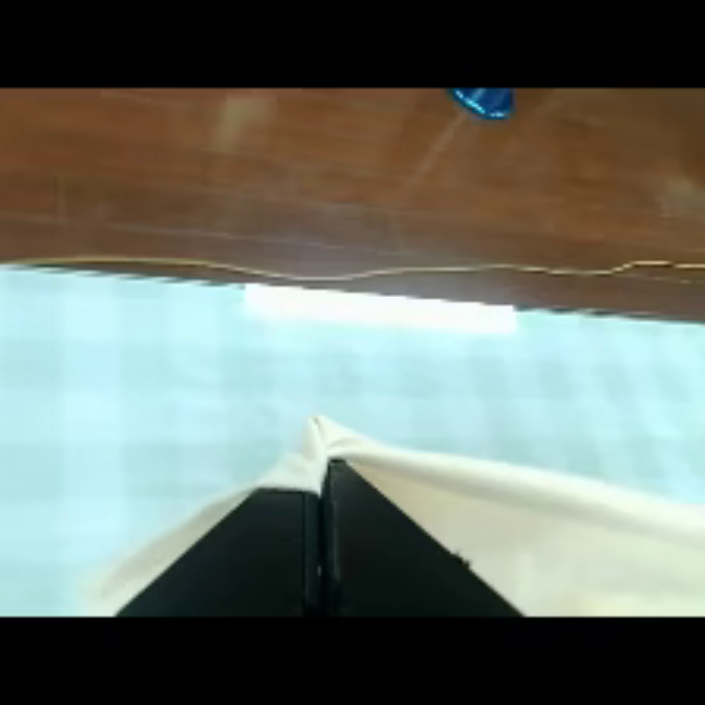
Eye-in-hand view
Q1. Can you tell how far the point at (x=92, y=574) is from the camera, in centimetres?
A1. 45.3cm

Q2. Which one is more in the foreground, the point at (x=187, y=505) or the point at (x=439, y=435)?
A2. the point at (x=187, y=505)

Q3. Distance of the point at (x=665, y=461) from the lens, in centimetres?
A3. 68.7cm

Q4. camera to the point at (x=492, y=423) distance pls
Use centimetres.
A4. 63.1cm

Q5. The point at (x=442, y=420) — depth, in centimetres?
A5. 61.3cm

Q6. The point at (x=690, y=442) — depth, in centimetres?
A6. 71.3cm

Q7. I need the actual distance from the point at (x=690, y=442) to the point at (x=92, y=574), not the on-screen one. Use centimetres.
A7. 55.1cm

